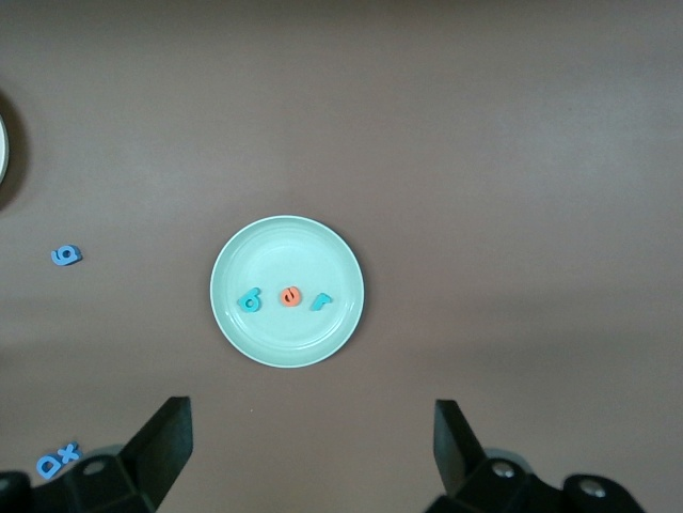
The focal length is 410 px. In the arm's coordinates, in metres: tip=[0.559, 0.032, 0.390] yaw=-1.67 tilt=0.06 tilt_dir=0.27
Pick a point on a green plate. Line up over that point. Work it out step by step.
Green plate: at (279, 253)
Going straight down, the gripper lands at: (339, 284)
Gap right in the picture ≈ -0.081 m
Gap up in the picture ≈ 0.042 m
Picture right, in the arm's axes = (cos(yaw), sin(yaw)) = (cos(-1.67), sin(-1.67)) = (-0.099, -0.995)
Picture up, in the arm's axes = (-sin(yaw), cos(yaw)) = (0.995, -0.099)
Move = gap right × picture right + gap up × picture up = -0.081 × (-0.099, -0.995) + 0.042 × (0.995, -0.099) = (0.050, 0.076) m
Goal = tip + move = (0.559, 0.032) + (0.050, 0.076) = (0.609, 0.108) m
Length of the move = √(0.050² + 0.076²) = 0.091 m
Lined up before moving (within 0.02 m)? 0.091 ≥ 0.02, so no
